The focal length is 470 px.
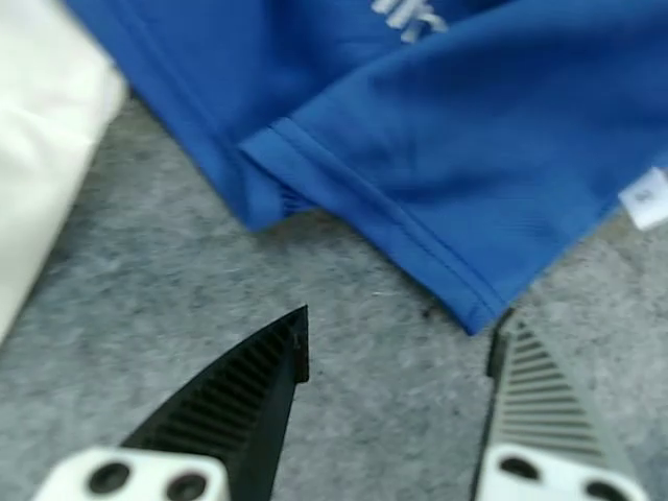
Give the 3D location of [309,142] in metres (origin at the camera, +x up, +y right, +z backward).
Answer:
(0.034, -0.008, -0.147)

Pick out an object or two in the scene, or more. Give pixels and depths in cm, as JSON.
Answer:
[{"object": "shirt", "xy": [418, 251], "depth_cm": 16.6}]

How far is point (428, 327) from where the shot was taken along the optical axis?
0.176 meters

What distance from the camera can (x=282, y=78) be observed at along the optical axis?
0.514ft

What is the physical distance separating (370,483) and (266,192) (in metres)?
0.114

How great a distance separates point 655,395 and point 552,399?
0.418 feet

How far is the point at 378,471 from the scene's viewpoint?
17.6 cm

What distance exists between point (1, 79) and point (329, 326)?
131mm

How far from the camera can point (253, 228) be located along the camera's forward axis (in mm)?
163

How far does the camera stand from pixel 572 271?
0.586 ft

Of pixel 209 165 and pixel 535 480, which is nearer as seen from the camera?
pixel 535 480

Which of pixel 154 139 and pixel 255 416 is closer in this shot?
pixel 255 416

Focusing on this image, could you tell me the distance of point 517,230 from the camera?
0.549 ft

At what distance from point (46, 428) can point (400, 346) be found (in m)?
0.130

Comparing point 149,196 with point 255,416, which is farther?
point 149,196

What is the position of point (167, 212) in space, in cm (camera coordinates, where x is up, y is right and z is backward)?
(1.4, -5.9, -16.8)

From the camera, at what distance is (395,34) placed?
0.492 ft

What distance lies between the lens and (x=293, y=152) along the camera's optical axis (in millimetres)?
148
